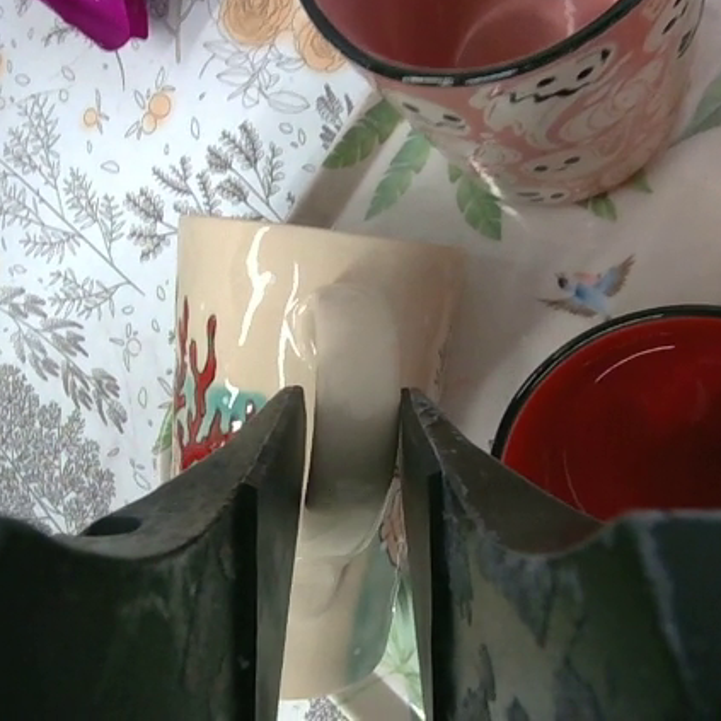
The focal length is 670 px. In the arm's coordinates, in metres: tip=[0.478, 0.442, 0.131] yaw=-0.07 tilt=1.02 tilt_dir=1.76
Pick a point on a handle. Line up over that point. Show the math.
Handle: at (345, 321)
Spot straight below the gripper: (346, 406)
Offset right in the image ≈ 0.003 m
Offset up in the image ≈ 0.018 m
Image right, in the arm's axes = (cos(yaw), sin(yaw)) = (cos(-0.07), sin(-0.07)) = (0.998, -0.070)
Image up, in the arm's axes = (-sin(yaw), cos(yaw)) = (0.070, 0.998)
Move = offset right * image right + offset up * image up = 0.003 * (0.998, -0.070) + 0.018 * (0.070, 0.998) = (0.004, 0.018) m
New position = tip + move = (0.478, 0.442) + (0.004, 0.018) = (0.482, 0.460) m
Length of the move = sqrt(0.004^2 + 0.018^2) = 0.018 m
Lined up already (within 0.02 m)? 0.018 < 0.02, so yes
